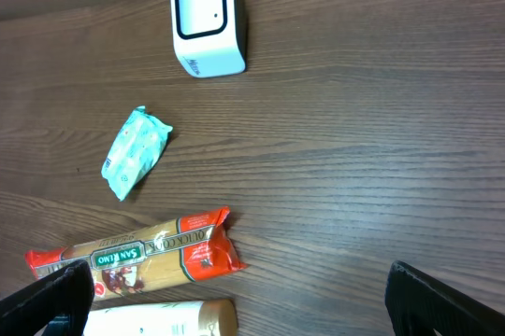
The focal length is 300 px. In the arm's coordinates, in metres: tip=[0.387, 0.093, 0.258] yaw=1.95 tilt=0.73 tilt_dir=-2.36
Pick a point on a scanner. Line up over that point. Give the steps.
Scanner: pixel (209, 35)
Spot straight below the gripper: (317, 250)
Offset right in the picture ≈ -0.113 m
Offset up in the picture ≈ 0.259 m
Picture right, in the arm's axes = (cos(yaw), sin(yaw)) = (cos(1.95), sin(1.95)) = (-0.370, 0.929)
Picture up, in the arm's axes = (-sin(yaw), cos(yaw)) = (-0.929, -0.370)
Move = offset right * picture right + offset up * picture up = -0.113 * (-0.370, 0.929) + 0.259 * (-0.929, -0.370) = (-0.199, -0.201) m
Goal = tip + move = (0.387, 0.093) + (-0.199, -0.201) = (0.188, -0.108) m
Length of the move = sqrt((-0.199)^2 + (-0.201)^2) = 0.283 m
Lined up before the move (within 0.02 m)? 0.283 >= 0.02, so no
